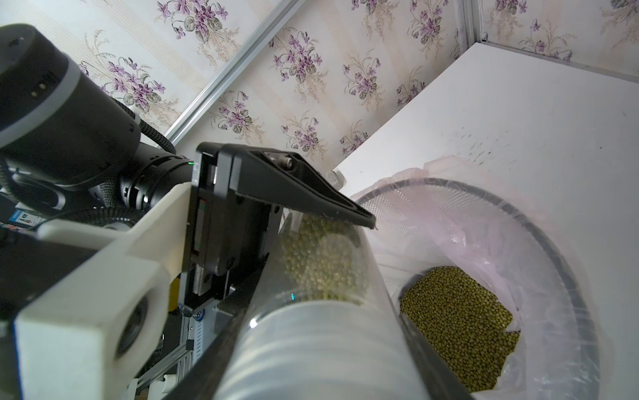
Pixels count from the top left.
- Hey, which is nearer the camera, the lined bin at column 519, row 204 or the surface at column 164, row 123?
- the lined bin at column 519, row 204
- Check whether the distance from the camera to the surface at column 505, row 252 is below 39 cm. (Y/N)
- Y
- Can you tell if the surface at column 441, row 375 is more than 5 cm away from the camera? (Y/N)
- Y
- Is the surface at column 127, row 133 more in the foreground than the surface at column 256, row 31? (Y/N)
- Y
